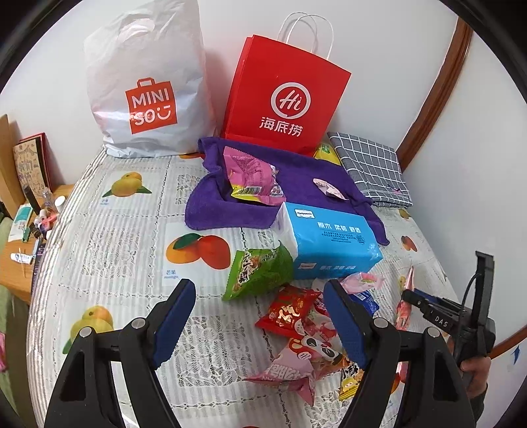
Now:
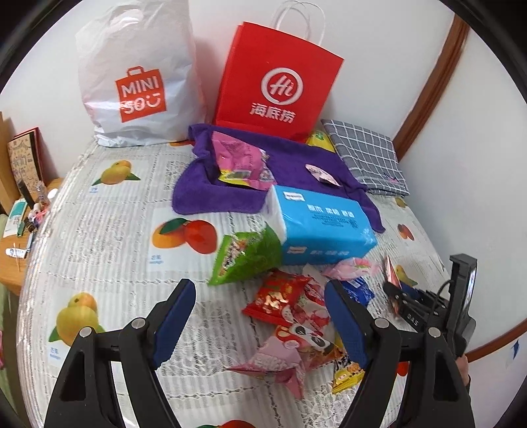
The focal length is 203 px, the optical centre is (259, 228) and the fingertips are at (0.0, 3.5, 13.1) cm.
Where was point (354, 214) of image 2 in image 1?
[360, 230]
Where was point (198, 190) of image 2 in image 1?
[211, 206]
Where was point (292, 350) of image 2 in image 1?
[305, 361]
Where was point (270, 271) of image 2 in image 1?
[282, 286]
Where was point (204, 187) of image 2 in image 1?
[217, 203]
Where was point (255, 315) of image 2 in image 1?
[268, 328]
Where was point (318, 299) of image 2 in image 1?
[326, 311]
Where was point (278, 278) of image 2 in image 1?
[290, 293]
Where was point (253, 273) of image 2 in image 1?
[267, 289]
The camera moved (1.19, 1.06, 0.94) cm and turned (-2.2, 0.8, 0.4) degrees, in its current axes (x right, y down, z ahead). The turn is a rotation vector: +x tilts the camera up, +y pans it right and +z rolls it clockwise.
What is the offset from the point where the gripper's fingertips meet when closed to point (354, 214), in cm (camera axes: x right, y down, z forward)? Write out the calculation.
Match in image 1: (360, 230)
Lens distortion: small
Corrected for the turn = (360, 230) rotated by (2.2, -0.8, -0.4) degrees = (357, 222)
Shift in y = 222 - 214 = 8 px, too small to triangulate
Depth ≈ 27.2 cm
Right of the camera ≈ 13.8 cm
Down from the camera ≈ -2.0 cm
From the fingertips = (right, down, depth) - fingertips = (13.8, -2.0, 27.2) - (0.0, 3.5, 13.1) = (13.8, -5.5, 14.1) cm
Is that point where the fingertips would close? no
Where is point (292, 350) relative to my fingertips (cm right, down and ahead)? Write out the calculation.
Match in image 1: (305, 361)
Lens distortion: too large to triangulate
Depth ≈ 13.3 cm
Right of the camera ≈ 2.5 cm
Down from the camera ≈ 9.3 cm
From the fingertips = (right, down, depth) - fingertips = (2.5, 9.3, 13.3) - (0.0, 3.5, 13.1) = (2.5, 5.8, 0.2) cm
Is that point where the fingertips would close? no
